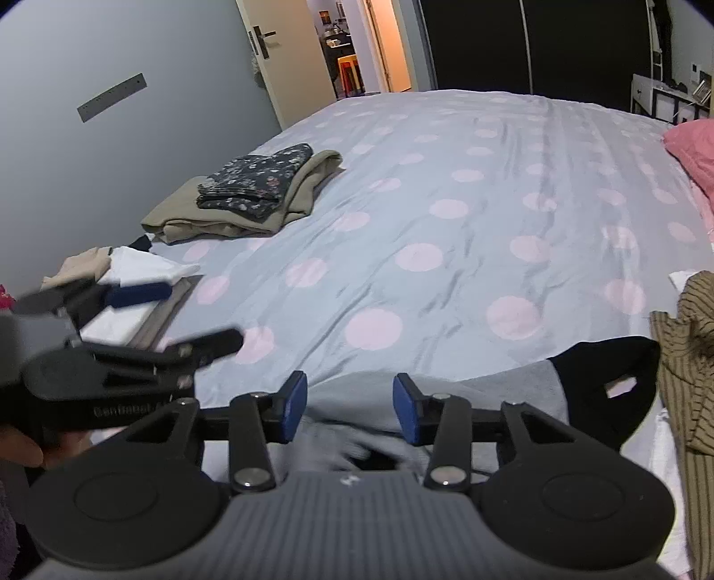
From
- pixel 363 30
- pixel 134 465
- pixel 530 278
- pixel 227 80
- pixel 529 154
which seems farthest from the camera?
pixel 363 30

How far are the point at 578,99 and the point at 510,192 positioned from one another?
1939 millimetres

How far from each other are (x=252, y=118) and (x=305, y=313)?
6.847ft

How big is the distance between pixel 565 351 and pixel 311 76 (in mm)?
2730

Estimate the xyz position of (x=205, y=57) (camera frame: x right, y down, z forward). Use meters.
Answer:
(-0.919, -1.517, 1.519)

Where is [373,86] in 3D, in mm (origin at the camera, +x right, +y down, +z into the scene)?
(245, -2544, 3367)

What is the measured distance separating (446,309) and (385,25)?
4044 mm

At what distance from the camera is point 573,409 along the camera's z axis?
0.28 m

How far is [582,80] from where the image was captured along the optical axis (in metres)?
1.45

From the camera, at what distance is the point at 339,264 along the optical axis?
54.5cm

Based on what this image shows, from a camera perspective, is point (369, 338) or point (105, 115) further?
point (105, 115)

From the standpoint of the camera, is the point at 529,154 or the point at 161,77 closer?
the point at 529,154

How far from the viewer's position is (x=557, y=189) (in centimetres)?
57.5

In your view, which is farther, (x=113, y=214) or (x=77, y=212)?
(x=113, y=214)

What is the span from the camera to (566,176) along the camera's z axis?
0.61 meters

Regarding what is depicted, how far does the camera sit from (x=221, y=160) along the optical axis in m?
1.92

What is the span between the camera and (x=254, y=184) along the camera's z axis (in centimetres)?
65.1

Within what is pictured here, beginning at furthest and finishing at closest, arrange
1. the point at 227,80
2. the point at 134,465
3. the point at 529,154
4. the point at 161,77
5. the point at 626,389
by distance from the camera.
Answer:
the point at 227,80
the point at 161,77
the point at 529,154
the point at 626,389
the point at 134,465

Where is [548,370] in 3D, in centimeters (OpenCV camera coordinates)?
(21.9, 7.8, 32.3)

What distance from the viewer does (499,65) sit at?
5.711ft

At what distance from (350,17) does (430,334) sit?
13.257 feet

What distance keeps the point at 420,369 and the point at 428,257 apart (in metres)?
0.20

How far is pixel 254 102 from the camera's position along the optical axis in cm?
196.2
